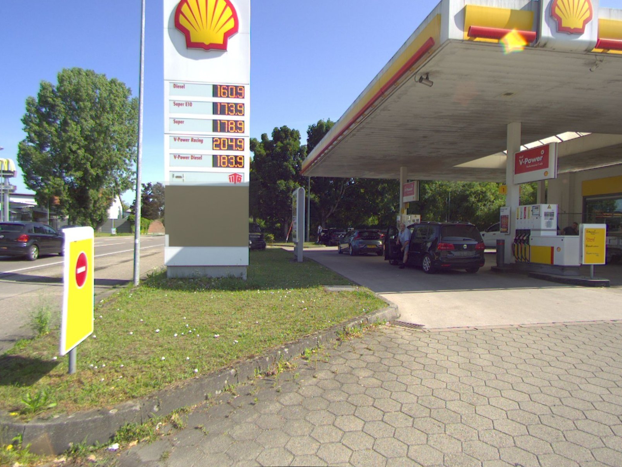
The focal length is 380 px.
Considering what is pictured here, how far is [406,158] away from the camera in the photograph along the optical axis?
21.0 metres

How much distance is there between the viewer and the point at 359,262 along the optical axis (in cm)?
1352

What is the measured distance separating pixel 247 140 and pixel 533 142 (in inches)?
342

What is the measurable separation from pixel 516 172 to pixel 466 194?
2280 centimetres

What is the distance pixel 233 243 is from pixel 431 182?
32.3 m

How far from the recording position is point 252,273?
8.90 metres

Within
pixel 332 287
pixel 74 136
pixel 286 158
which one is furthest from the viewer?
pixel 74 136

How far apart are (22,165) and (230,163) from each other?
63.5 m

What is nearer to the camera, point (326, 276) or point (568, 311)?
point (568, 311)

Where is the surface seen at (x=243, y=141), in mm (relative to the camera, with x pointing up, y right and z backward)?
(2133, -1643, -9265)

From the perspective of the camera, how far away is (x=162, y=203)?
9.00 m

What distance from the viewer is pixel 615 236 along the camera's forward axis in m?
14.9

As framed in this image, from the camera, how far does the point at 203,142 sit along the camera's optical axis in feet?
30.0

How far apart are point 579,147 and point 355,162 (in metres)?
10.7

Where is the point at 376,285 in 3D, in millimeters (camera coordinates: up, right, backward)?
(-1139, 1473, -8689)

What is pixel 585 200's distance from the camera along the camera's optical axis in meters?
22.2

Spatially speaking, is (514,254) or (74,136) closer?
(514,254)

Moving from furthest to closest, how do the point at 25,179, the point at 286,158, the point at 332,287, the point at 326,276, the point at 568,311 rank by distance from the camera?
1. the point at 25,179
2. the point at 286,158
3. the point at 326,276
4. the point at 332,287
5. the point at 568,311

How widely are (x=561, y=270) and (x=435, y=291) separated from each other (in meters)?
4.64

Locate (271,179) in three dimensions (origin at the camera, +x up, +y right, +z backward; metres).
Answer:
(5.20, -4.01, -38.67)

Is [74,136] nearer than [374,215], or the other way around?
[374,215]

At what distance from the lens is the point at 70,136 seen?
55.6m

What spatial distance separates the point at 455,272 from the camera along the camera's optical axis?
10.8 meters
